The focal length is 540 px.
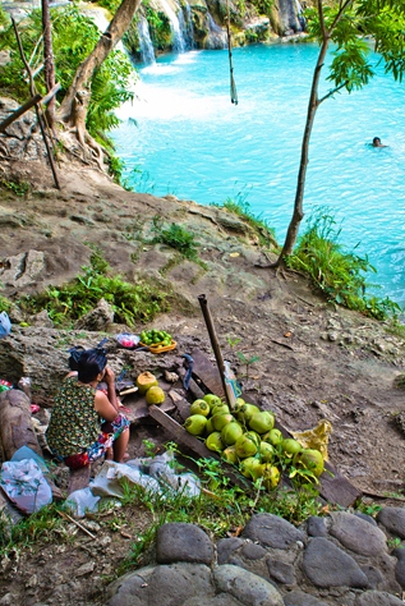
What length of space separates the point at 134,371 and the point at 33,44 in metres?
8.99

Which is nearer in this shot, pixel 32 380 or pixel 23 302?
pixel 32 380

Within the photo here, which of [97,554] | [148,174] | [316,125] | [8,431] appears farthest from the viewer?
[316,125]

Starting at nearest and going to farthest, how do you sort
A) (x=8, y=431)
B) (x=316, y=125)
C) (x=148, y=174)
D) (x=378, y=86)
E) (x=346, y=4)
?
(x=8, y=431), (x=346, y=4), (x=148, y=174), (x=316, y=125), (x=378, y=86)

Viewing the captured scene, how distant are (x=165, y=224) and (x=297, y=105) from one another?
11.1m

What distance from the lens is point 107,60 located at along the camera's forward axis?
11.3 metres

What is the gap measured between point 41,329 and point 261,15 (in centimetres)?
2462

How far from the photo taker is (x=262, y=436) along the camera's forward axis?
3.69 meters

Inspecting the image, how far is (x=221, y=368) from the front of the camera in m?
3.65

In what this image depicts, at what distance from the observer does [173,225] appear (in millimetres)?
7789

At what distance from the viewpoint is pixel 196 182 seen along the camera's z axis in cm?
1306

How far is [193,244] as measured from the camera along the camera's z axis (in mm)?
7710

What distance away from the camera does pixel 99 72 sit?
1096cm

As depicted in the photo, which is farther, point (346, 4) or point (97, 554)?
point (346, 4)

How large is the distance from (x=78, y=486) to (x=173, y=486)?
2.07 feet

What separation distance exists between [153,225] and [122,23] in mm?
4736

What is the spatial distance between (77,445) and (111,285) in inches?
113

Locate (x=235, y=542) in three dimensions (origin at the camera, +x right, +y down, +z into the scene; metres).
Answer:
(0.16, 1.15, 2.64)

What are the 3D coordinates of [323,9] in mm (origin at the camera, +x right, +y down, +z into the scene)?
(1457, -3520, 6300)

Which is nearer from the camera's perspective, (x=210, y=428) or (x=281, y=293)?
(x=210, y=428)

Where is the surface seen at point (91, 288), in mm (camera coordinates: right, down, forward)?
(-1246, -168, 6028)

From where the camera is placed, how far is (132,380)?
172 inches

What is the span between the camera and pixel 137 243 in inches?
294
